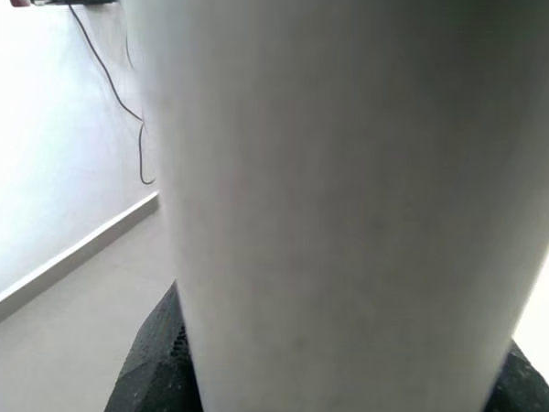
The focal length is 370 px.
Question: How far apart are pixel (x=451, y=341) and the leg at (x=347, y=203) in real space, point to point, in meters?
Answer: Just about 0.026 m.

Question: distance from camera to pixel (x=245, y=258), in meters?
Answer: Looks like 0.048 m.

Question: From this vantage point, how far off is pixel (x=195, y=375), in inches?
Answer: Close to 2.4 in.

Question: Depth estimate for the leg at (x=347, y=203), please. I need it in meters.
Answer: The depth is 0.043 m.

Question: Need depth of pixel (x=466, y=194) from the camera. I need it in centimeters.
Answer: Around 4.3 cm.

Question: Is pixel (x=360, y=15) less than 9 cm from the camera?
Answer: Yes

